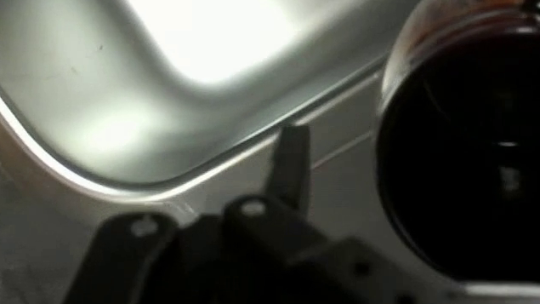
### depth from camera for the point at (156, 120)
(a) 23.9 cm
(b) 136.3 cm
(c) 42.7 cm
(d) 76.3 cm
c

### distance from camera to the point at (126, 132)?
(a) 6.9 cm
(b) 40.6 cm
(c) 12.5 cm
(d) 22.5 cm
b

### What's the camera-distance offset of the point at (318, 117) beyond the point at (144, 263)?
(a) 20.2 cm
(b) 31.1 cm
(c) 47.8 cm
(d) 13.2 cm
a

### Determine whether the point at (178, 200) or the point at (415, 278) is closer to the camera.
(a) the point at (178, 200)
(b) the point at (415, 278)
b

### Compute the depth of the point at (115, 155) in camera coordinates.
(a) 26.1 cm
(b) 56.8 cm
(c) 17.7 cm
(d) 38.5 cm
d

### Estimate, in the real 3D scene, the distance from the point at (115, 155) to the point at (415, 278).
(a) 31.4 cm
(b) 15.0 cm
a

